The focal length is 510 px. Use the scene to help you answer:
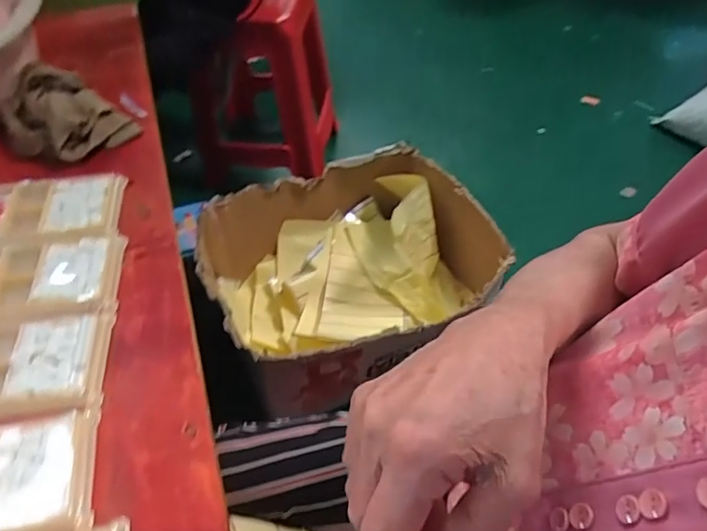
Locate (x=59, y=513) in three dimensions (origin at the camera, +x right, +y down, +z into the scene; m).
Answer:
(-0.180, 0.152, 0.297)

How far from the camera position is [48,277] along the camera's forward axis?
1.338 ft

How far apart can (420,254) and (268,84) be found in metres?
0.773

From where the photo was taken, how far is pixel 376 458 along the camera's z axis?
20.6 cm

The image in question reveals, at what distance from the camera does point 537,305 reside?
0.276 meters

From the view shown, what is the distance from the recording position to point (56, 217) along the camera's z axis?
450 millimetres

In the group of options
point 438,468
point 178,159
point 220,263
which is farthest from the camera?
point 178,159

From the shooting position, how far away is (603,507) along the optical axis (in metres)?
0.245

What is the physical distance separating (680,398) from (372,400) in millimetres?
146

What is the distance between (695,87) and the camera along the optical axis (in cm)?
232.6

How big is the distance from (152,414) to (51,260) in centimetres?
17.5

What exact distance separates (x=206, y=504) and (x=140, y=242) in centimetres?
24.1

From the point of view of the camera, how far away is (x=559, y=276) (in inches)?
13.13

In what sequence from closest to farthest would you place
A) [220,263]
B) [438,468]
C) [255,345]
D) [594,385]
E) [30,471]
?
1. [438,468]
2. [594,385]
3. [30,471]
4. [255,345]
5. [220,263]

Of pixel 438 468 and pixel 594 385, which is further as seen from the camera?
pixel 594 385

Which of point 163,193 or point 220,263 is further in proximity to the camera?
point 220,263

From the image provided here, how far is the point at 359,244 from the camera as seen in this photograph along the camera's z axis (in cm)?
120.0

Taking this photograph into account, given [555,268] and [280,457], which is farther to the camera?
[280,457]

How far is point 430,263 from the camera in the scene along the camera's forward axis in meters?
1.117

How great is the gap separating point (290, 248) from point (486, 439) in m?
1.023

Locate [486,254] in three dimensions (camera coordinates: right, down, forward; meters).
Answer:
(0.364, -0.029, 1.424)

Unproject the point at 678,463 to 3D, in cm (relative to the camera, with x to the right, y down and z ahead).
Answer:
(14.4, 8.8, 22.6)

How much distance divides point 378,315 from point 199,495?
0.767m
